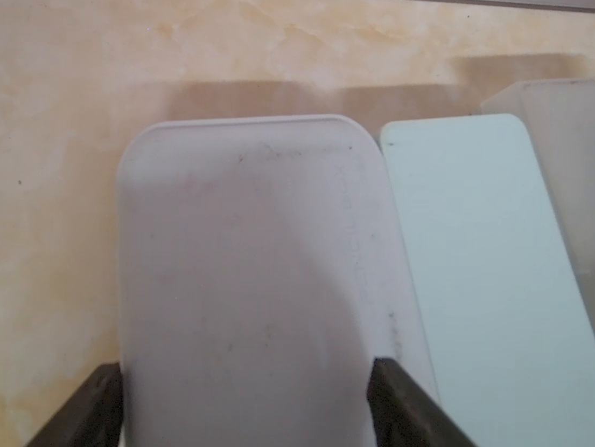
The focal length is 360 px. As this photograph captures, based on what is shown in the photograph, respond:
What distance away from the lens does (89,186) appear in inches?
4.77

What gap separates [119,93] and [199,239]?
80mm

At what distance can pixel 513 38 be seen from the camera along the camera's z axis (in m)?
0.201

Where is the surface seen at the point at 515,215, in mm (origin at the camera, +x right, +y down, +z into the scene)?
(76, -4, 144)

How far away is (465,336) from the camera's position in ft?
0.419

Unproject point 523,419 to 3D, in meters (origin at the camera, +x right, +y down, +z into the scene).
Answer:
(0.067, 0.055, 0.129)

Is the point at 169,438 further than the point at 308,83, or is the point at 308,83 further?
the point at 308,83

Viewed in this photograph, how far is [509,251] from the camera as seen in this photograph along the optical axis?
140mm

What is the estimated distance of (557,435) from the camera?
132 millimetres

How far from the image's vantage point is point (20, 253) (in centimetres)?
11.0

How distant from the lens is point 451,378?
12.3 centimetres

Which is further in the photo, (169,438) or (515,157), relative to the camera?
(515,157)

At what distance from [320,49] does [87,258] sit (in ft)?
0.420

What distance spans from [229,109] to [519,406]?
0.136 meters

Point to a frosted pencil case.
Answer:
(247, 233)

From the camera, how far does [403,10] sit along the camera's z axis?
0.612 ft

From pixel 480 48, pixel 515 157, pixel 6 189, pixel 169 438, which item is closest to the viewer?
pixel 169 438

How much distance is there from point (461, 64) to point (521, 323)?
0.114m
